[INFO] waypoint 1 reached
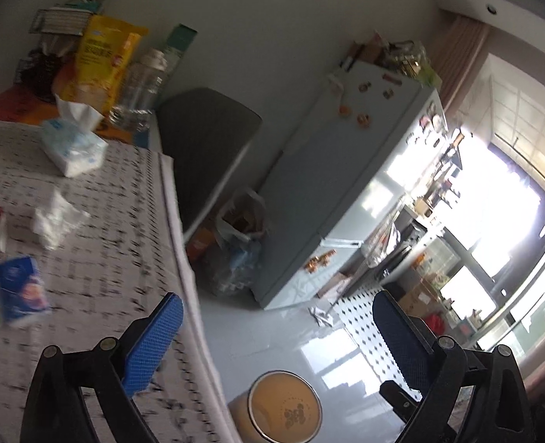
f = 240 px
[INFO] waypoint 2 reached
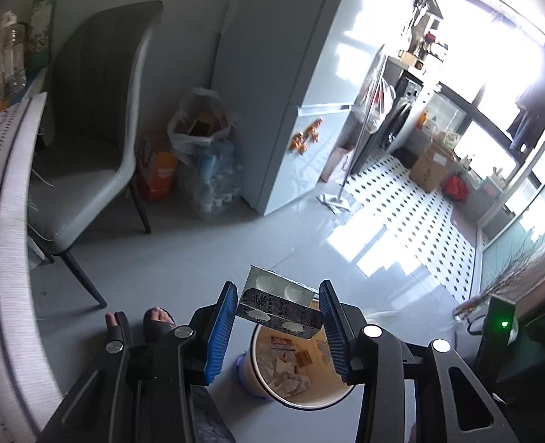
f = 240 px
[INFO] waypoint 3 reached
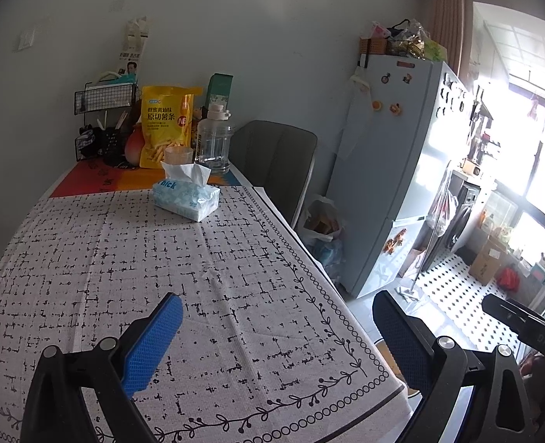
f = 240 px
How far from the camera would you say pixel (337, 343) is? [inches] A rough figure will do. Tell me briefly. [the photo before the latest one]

Close to 3 in.

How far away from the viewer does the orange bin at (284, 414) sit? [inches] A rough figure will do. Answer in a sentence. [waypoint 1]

Its depth is about 24 in.

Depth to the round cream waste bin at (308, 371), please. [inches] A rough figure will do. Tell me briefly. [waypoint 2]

22 in or so.

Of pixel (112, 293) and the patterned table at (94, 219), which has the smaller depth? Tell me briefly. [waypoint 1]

Pixel (112, 293), by the look of it.

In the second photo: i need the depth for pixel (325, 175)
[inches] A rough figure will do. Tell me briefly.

Looks like 58 in.

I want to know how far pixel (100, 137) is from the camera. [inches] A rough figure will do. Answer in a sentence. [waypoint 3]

It's roughly 29 in from the lens.

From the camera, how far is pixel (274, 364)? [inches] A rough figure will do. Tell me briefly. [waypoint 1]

Approximately 41 in.

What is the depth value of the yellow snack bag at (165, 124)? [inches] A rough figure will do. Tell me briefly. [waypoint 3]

Roughly 27 in from the viewpoint.

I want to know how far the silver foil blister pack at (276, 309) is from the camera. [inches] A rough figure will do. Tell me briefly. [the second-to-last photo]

5 in or so.

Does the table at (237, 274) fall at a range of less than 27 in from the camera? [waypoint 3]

yes

